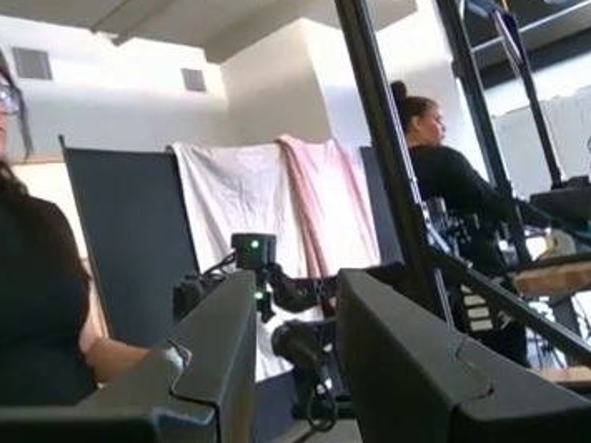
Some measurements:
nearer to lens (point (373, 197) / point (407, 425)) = Point (407, 425)
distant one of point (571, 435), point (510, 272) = Point (510, 272)
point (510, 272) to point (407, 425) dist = 1.96 m
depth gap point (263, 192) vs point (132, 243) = 0.76 m
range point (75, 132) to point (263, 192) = 1.26 m
